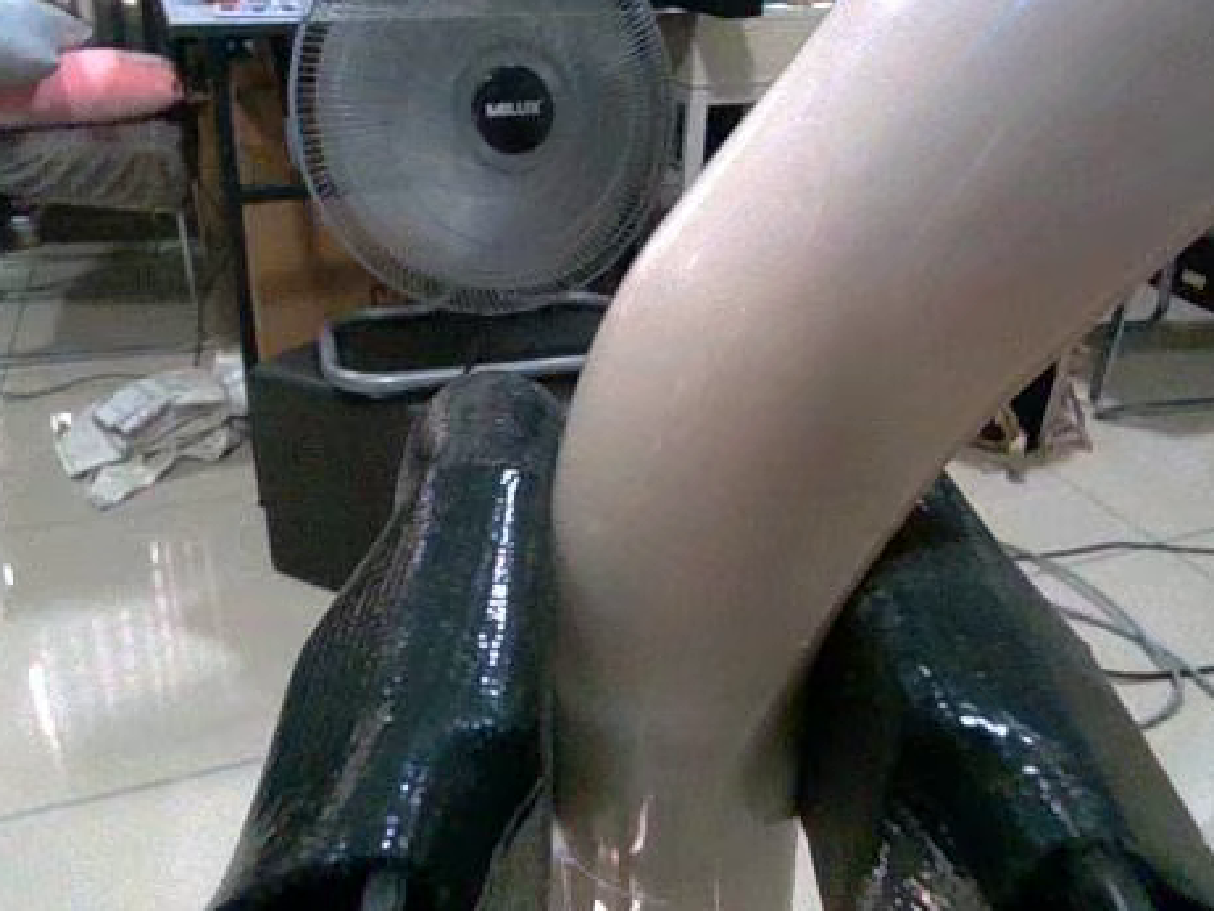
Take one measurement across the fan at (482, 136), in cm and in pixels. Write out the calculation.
True size ≈ 40.7 cm
Edges: (297, 161), (671, 112)
Apparent size = √((671 − 297)² + (161 − 112)²) = 377 px
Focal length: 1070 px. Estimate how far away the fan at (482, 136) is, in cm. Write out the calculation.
Depth = focal length × true size ÷ apparent size = 1070 × 40.7 ÷ 377 = 115.5 cm
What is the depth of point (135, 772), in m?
1.037
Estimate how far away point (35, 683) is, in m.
1.139
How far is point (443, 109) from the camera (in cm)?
106.5
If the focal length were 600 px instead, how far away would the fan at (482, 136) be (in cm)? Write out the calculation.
Depth = focal length × true size ÷ apparent size = 600 × 40.7 ÷ 377 = 64.8 cm
